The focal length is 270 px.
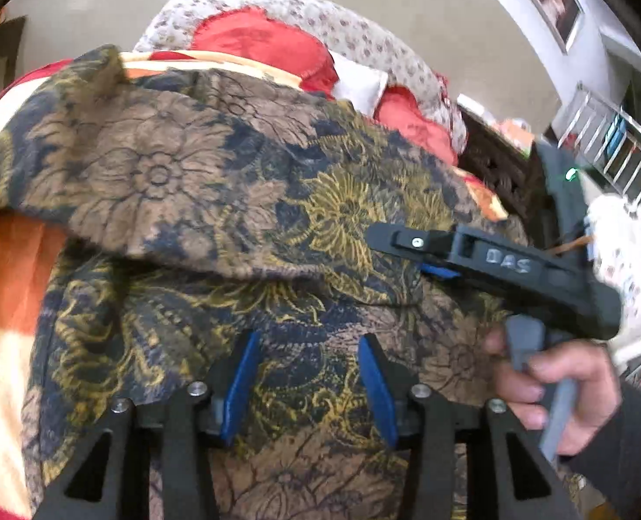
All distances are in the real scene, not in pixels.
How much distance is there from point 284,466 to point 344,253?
0.403ft

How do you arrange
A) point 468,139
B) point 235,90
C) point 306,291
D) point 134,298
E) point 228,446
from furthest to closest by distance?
point 468,139
point 235,90
point 306,291
point 134,298
point 228,446

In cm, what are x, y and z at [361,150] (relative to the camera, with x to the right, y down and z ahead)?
(4.1, -10.5, 23.9)

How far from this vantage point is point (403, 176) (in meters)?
0.258

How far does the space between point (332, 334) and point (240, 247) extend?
0.211ft

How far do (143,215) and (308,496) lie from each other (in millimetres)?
144

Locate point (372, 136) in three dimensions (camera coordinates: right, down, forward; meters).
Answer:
(0.058, -0.135, 0.265)

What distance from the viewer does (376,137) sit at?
0.889 feet

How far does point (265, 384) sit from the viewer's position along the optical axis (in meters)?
0.101

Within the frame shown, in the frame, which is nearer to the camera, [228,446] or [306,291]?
[228,446]

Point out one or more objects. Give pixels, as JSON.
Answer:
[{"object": "floral-print cover", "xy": [361, 29]}, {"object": "blanket", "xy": [8, 277]}]

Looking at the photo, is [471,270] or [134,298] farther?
[471,270]

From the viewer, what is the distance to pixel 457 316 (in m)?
0.193

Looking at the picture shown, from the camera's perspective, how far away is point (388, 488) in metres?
0.086

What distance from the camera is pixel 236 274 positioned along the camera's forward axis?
121mm

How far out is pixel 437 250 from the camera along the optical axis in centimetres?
14.4

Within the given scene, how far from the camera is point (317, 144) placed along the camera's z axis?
216mm

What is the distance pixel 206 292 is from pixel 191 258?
0.057ft
